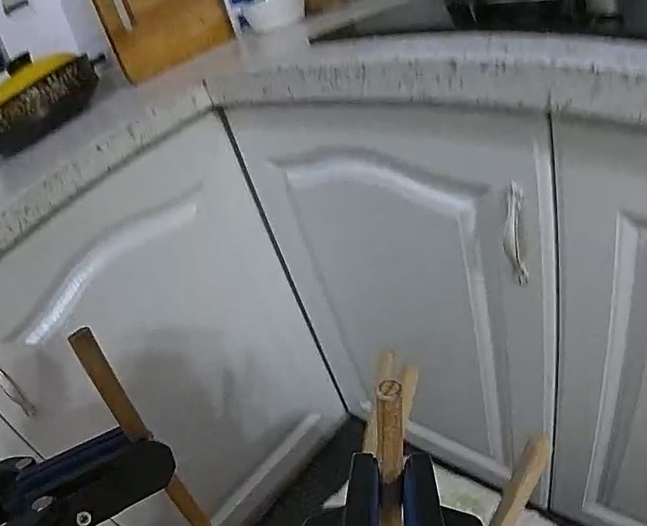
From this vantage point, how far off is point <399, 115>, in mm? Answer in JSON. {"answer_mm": 476}
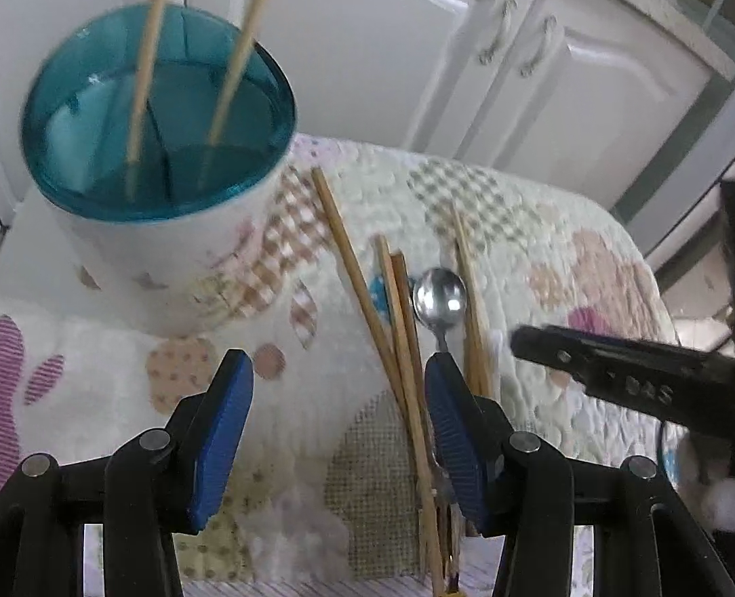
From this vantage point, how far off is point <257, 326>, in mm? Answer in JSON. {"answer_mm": 235}
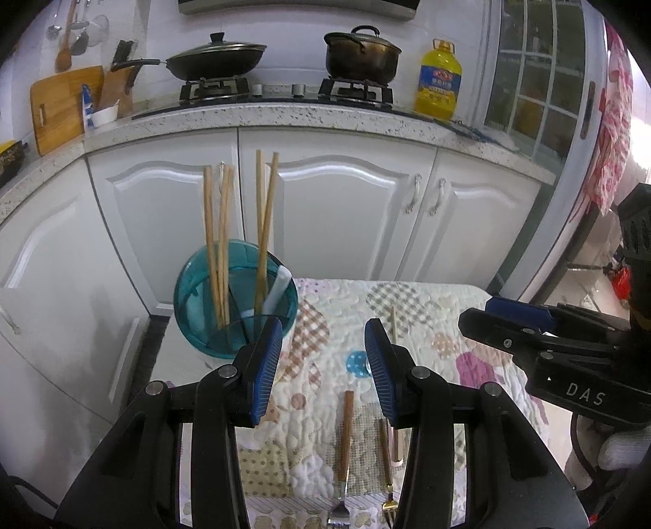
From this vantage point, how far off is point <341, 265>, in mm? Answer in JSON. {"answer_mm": 710}
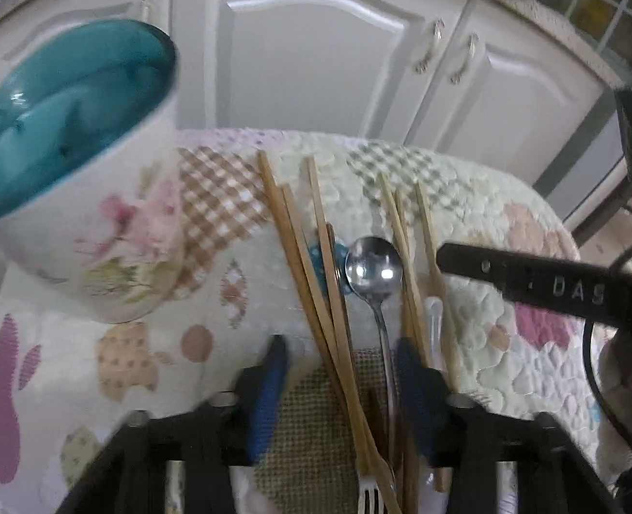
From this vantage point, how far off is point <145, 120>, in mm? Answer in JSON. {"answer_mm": 82}
